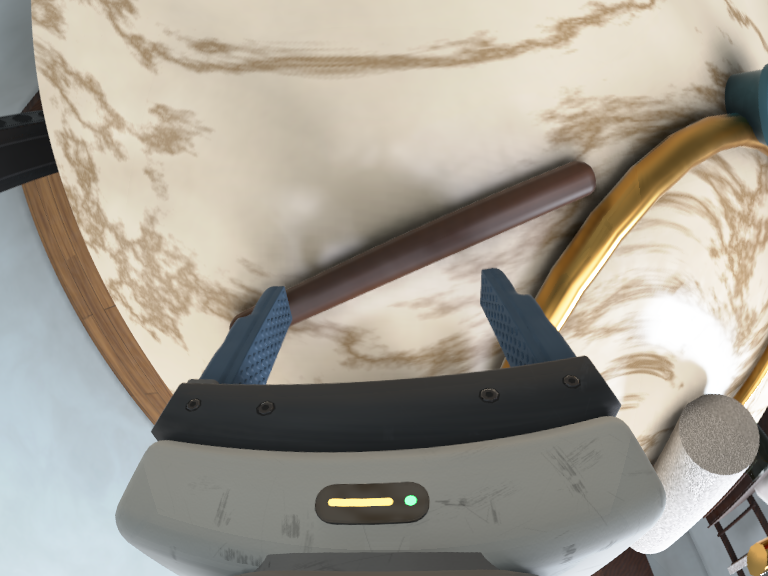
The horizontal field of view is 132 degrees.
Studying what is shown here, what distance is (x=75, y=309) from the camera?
123.8 centimetres

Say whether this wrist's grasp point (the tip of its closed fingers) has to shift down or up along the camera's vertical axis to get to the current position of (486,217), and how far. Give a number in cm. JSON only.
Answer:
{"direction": "up", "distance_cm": 3.9}

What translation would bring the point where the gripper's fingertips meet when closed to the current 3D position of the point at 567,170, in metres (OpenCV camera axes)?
(0.098, -0.066, -0.012)

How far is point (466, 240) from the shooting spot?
166mm

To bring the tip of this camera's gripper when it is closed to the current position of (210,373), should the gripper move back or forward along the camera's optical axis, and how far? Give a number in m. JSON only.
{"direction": "back", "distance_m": 0.063}

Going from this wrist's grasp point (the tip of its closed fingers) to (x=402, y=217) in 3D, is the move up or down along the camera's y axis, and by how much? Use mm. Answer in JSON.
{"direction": "up", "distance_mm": 42}

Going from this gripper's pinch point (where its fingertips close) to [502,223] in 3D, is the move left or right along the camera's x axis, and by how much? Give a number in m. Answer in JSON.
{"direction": "right", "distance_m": 0.061}

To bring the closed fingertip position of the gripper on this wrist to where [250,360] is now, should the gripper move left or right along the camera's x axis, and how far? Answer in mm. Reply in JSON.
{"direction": "left", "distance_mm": 48}

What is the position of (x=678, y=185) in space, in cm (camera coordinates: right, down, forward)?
(21.0, -7.3, 16.5)

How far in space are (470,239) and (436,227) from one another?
0.73 inches

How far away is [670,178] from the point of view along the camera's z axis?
0.453 feet

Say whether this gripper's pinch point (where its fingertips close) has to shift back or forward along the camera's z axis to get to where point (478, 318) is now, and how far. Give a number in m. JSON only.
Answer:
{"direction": "forward", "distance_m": 0.047}

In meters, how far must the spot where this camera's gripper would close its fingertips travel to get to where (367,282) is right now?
0.017

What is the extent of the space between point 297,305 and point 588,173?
17.7 centimetres

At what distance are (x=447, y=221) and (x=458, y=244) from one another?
1.3 centimetres

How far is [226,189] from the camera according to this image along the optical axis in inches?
6.75

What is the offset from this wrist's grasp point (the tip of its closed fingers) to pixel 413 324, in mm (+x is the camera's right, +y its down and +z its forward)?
(19, 20, 49)

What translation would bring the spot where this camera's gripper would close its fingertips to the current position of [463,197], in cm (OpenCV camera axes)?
(4.4, -5.3, 1.2)

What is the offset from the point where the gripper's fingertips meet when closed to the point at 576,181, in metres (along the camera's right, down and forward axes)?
(0.102, -0.060, -0.014)

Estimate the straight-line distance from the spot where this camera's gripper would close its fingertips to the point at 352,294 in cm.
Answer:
2.4
